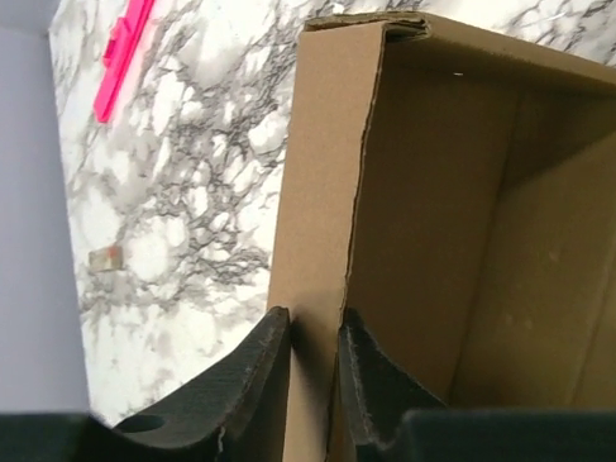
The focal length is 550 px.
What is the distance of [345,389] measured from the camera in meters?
0.092

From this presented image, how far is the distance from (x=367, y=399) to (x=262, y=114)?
0.274m

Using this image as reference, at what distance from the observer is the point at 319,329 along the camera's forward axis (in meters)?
0.128

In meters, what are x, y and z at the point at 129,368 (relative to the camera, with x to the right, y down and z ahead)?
(-0.159, 0.124, 0.497)

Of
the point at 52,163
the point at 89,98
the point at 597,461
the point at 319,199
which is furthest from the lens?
the point at 52,163

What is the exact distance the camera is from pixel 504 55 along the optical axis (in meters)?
0.123

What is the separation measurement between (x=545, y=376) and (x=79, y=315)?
1.941 ft

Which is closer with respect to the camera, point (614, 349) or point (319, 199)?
point (319, 199)

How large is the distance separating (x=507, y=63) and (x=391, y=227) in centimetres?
6.3

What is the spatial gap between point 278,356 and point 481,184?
119mm

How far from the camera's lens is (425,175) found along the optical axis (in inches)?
7.08

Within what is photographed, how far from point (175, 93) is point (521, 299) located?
32.2cm

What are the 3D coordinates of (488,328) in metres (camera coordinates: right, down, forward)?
(0.070, 0.038, 0.207)

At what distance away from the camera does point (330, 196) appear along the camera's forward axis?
0.406ft

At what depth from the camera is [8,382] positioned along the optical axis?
595 millimetres

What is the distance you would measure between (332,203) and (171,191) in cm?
33.1

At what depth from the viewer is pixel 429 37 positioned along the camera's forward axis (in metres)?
0.114

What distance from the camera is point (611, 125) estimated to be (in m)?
0.172

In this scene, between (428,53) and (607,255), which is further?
(607,255)

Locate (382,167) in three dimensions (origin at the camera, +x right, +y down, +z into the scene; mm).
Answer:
(23, -19, 169)

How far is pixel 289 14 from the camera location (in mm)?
316

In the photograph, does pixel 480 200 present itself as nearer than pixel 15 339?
Yes

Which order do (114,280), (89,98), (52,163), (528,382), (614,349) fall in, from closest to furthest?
(614,349) < (528,382) < (114,280) < (89,98) < (52,163)
